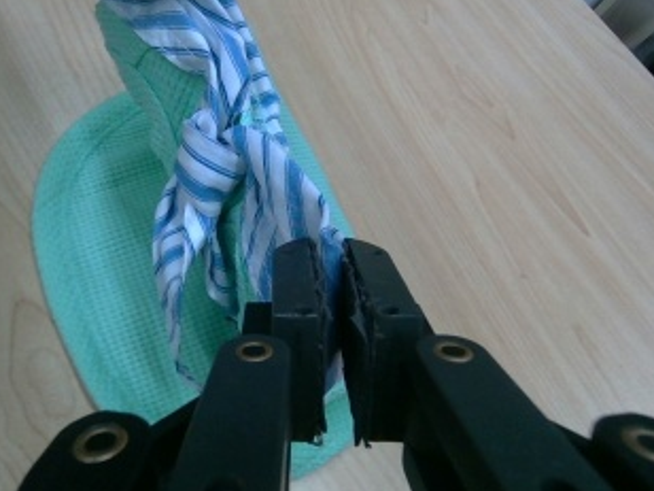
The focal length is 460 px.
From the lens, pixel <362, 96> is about 26.4 centimetres away.
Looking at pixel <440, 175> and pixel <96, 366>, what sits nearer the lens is pixel <96, 366>.
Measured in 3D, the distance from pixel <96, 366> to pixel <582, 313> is 23.3 centimetres.
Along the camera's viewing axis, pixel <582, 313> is 25.0 centimetres out.
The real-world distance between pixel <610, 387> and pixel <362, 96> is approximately 19.6 centimetres.
